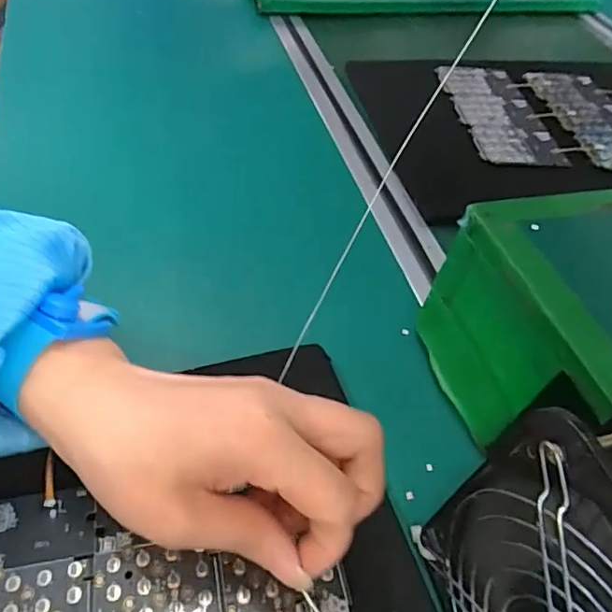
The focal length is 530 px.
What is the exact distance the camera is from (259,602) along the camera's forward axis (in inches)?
9.63

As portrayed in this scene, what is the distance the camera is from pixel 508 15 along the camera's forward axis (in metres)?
0.698

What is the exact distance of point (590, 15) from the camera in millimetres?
718

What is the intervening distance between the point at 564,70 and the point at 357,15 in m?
0.244

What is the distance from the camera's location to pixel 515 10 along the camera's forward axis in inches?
27.39

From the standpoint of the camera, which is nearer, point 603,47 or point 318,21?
point 318,21

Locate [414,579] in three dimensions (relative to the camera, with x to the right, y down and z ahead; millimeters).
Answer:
(49, 127, 264)

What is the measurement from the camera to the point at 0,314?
204 millimetres

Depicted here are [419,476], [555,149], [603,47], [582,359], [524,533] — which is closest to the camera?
[524,533]

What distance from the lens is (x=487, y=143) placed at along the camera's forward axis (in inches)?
18.94

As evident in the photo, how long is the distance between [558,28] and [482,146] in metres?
0.361

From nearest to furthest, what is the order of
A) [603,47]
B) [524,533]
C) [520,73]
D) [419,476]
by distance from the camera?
[524,533] < [419,476] < [520,73] < [603,47]

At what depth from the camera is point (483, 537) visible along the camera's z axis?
0.214 m

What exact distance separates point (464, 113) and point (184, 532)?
18.01 inches

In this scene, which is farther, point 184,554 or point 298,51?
point 298,51

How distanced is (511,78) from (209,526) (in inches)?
21.13

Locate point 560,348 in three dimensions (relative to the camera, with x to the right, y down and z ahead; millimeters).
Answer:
(106, 17, 237)

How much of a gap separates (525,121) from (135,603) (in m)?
0.497

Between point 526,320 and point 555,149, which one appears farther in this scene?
point 555,149

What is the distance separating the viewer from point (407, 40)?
61.6 cm

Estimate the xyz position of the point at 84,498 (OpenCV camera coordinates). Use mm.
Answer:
(-109, 93, 258)

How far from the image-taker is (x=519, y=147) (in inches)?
19.05

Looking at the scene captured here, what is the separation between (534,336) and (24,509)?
250 mm
